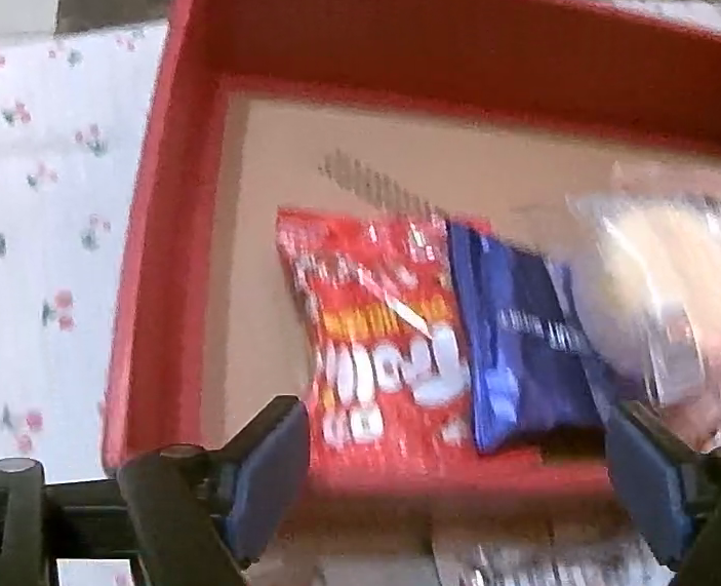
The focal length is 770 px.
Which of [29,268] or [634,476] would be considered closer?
[634,476]

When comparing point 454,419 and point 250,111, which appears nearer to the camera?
point 454,419

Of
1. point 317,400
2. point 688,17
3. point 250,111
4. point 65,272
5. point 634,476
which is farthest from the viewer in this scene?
point 688,17

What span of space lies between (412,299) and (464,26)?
11.3cm

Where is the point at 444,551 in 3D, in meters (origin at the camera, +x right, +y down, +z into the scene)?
(0.025, 0.083, 0.237)

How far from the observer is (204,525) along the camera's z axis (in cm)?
8.6

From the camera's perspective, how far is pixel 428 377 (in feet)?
0.782

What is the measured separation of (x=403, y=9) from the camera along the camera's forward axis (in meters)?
0.279

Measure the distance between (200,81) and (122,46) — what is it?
0.191 ft

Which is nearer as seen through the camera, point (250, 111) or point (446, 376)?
point (446, 376)

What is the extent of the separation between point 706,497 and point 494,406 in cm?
13.7

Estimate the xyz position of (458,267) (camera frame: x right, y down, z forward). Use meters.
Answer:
(0.032, -0.008, 0.252)

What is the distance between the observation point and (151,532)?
8.2 centimetres

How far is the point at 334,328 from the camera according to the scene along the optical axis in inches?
9.58

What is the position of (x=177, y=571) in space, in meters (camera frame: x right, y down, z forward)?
(-0.020, 0.029, 0.075)

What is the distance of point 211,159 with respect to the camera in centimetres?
28.6

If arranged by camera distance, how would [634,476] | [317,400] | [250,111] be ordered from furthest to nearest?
[250,111]
[317,400]
[634,476]

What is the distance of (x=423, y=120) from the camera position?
1.040 ft

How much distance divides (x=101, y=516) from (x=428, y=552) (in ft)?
0.538

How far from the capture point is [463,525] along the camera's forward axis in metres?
0.237

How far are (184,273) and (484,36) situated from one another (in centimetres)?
14.8

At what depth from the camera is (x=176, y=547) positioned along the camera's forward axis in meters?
0.080
